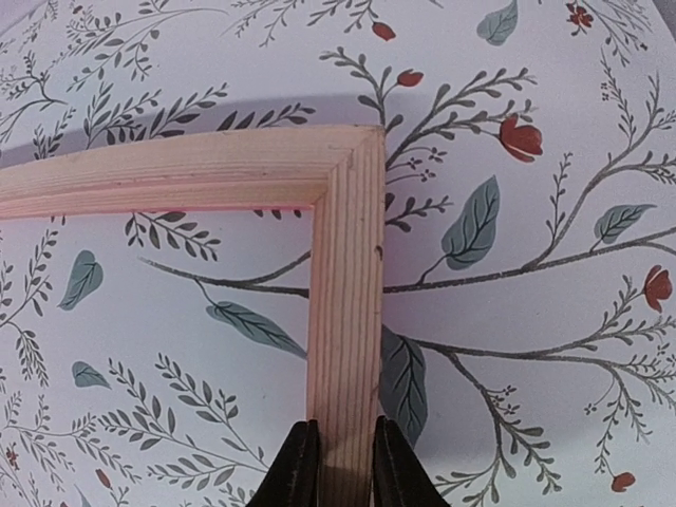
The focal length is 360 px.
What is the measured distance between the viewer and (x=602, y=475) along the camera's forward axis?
8.9cm

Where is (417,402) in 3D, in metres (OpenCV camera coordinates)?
(0.024, 0.046, 0.101)

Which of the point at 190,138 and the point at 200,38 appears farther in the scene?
the point at 200,38

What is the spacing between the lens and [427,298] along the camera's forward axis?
0.10m

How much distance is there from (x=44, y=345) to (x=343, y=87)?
0.17 m

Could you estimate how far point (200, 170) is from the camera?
0.324 ft

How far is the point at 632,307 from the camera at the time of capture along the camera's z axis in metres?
0.09

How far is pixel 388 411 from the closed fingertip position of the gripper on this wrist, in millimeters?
16

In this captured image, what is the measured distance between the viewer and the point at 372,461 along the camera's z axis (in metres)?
0.08

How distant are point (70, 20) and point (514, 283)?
0.873ft

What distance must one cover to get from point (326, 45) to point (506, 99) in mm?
67

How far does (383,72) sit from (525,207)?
65mm

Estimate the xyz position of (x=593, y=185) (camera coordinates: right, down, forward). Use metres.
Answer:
(0.086, -0.022, 0.100)

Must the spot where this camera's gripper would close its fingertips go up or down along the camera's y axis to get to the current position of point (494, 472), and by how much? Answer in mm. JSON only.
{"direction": "down", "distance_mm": 20}

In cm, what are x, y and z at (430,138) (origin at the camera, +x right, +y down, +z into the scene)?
(2.9, -3.6, 10.9)

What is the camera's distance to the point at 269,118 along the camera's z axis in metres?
0.12

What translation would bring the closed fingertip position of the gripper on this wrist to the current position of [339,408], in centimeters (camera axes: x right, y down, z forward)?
(-0.1, -1.2, -0.6)

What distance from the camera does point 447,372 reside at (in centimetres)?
10.1

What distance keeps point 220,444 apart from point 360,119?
11.9cm

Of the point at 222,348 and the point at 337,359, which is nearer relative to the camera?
the point at 337,359

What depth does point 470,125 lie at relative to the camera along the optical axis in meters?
0.11

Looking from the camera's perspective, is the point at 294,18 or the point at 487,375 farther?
the point at 294,18

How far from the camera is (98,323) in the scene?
11.8 centimetres

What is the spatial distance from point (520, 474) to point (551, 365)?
1.53 inches

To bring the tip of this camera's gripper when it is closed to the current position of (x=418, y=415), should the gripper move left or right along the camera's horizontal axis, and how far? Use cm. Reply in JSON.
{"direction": "right", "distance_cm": 2.3}
